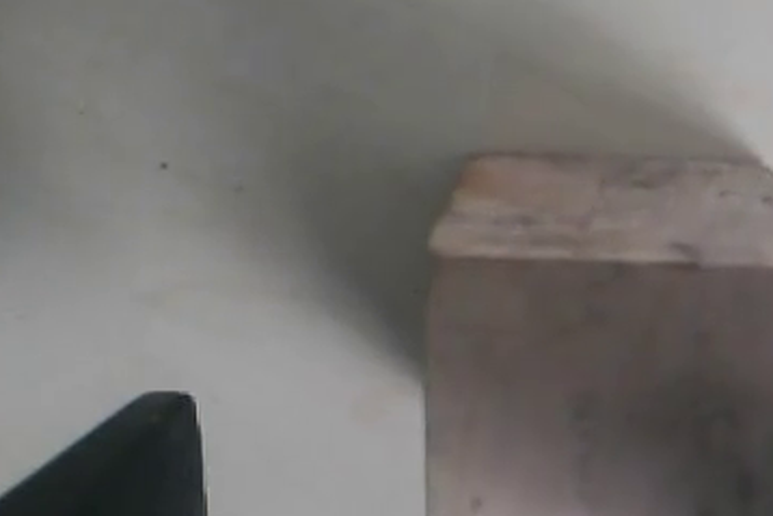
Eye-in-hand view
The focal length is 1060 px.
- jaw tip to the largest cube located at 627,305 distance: 28 millimetres.
